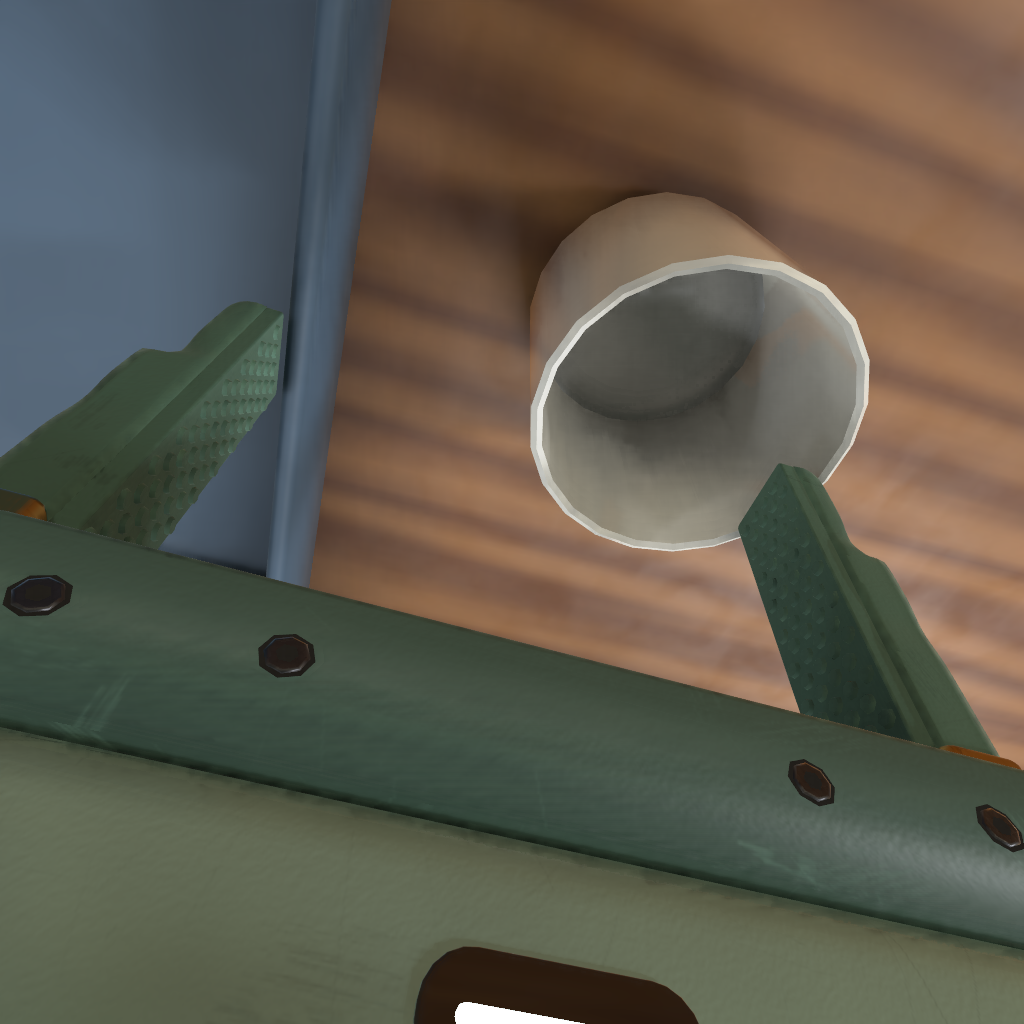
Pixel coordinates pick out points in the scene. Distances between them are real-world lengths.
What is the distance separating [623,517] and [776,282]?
7.0 cm

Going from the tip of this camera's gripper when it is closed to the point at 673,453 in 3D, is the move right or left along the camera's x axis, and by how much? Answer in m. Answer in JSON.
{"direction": "right", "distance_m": 0.042}

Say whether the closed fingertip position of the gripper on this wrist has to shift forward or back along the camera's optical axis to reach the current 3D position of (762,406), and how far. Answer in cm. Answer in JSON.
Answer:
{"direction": "forward", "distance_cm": 3.1}

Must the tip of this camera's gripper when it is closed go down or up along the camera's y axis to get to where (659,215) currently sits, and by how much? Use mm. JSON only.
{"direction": "up", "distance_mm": 48}

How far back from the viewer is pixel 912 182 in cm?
17.3

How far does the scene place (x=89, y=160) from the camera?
16.5 centimetres

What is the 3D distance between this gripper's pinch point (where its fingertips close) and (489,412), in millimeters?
63

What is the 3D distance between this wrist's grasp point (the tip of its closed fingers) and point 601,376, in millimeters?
59

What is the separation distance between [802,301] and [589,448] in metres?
0.064

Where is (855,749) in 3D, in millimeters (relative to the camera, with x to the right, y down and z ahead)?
(36, 25, 70)

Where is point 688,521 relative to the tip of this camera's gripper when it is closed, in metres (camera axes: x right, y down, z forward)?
(0.041, 0.021, 0.021)

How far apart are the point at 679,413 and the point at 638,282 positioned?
0.284 ft

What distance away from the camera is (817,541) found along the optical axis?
129 mm

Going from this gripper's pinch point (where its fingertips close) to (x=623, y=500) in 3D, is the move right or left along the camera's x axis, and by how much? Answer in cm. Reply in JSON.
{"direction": "right", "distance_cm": 2.5}

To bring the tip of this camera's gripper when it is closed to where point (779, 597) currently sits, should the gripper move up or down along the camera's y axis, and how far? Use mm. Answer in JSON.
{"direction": "down", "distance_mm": 36}

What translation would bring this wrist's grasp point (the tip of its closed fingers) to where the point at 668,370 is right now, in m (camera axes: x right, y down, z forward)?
(0.042, -0.023, 0.049)

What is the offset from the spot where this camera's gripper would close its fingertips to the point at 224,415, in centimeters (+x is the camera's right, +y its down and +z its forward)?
(-5.4, 0.2, -3.3)

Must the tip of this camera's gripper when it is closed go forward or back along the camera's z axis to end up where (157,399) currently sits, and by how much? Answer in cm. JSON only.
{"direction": "back", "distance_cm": 4.9}

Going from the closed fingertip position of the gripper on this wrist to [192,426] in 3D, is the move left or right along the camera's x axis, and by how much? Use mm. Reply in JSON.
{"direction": "left", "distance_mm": 54}

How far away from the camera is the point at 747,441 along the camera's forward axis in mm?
182
